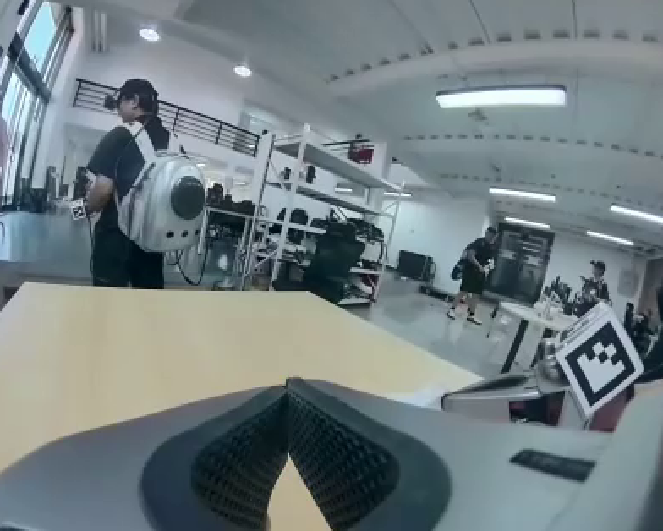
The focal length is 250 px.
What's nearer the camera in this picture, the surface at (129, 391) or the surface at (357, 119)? The surface at (129, 391).
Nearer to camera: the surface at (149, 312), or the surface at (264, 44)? The surface at (149, 312).
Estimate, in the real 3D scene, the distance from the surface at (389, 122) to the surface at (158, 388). ~4.12 m.
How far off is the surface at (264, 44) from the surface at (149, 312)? ~2.83 m.
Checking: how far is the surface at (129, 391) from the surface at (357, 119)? ~3.88 m.
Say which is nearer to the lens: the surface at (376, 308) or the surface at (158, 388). The surface at (158, 388).
